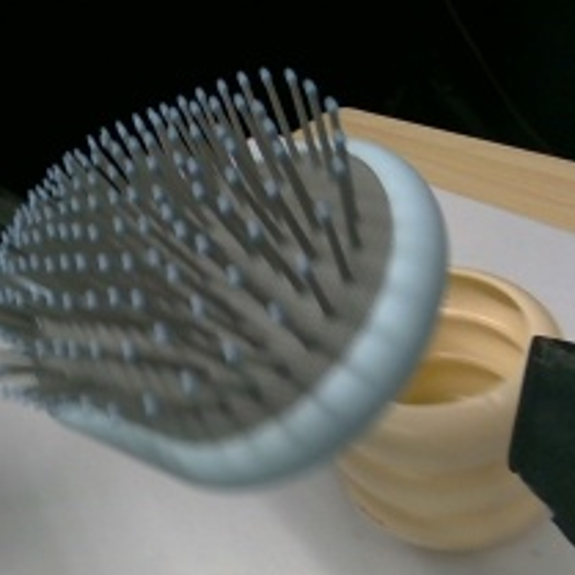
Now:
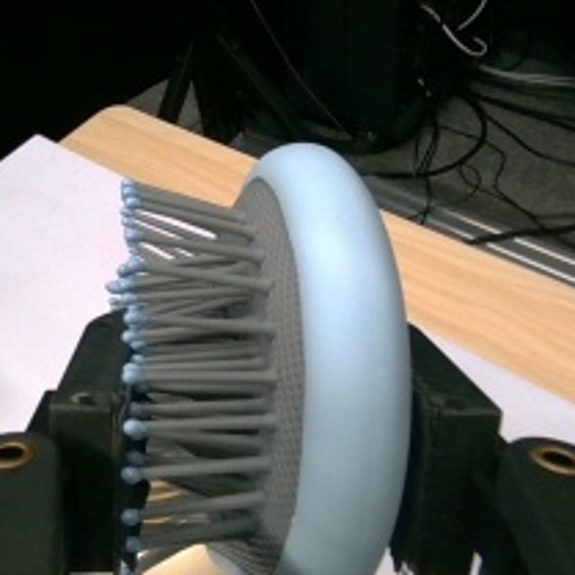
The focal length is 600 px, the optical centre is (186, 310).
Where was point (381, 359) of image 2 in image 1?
moved
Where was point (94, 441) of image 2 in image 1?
on the gripper
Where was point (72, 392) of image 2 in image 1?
on the gripper
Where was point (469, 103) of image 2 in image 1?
out of view
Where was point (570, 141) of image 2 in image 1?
out of view
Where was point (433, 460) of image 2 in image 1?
on the gripper
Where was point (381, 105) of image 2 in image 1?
out of view
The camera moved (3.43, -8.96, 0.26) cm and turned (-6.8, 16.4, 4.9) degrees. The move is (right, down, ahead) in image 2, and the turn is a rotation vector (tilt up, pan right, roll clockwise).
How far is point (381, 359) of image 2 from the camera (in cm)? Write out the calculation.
Same point in image 1: it moved, so can't triangulate
Depth by eye ≈ 7.2 cm
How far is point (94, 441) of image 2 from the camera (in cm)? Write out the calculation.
Same point in image 1: it moves with the camera, so can't triangulate
Depth by eye ≈ 7.4 cm
